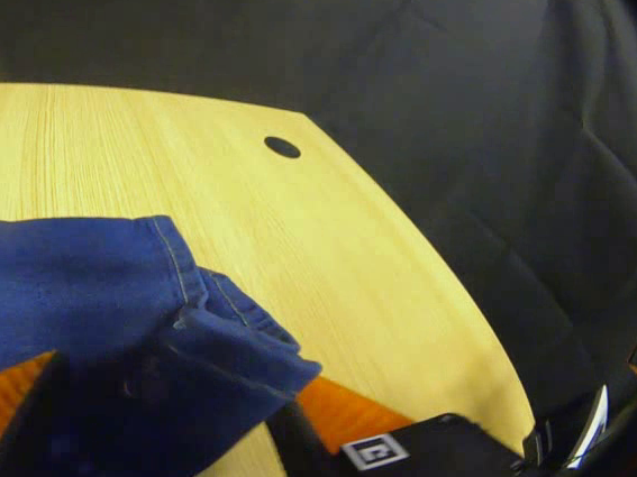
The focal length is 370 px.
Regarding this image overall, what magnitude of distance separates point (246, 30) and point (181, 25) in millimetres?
82

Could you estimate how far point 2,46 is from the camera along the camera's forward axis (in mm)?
229

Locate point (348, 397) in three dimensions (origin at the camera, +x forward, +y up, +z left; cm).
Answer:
(11.6, -6.1, -1.6)

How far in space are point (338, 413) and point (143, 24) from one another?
1.434 feet

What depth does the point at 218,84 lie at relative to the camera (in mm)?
422

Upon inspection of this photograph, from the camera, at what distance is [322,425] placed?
0.096 m

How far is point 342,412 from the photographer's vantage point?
10.5cm

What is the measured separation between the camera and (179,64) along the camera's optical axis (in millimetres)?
372

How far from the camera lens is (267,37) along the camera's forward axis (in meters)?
0.394

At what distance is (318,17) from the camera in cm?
39.2

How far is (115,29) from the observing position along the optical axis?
293mm

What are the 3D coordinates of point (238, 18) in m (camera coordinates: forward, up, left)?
(0.353, 0.297, 0.066)

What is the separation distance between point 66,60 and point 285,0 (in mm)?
282

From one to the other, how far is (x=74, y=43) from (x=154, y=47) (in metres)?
0.097

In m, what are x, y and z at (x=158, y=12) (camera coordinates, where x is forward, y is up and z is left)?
(0.302, 0.291, 0.148)

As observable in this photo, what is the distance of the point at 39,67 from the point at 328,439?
46.7cm

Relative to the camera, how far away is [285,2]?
0.356 metres
